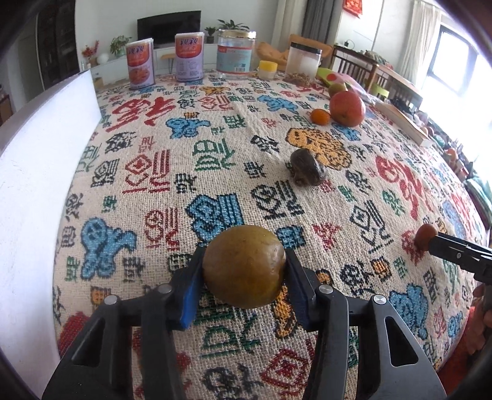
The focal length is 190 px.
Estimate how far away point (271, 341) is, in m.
0.095
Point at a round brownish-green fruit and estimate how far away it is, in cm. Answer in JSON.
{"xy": [245, 258], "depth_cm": 8.9}
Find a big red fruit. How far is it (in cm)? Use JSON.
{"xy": [347, 109], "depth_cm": 24.9}
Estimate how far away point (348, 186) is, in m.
0.188
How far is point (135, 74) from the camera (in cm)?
29.4
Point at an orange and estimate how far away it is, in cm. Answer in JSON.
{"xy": [320, 117], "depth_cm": 25.9}
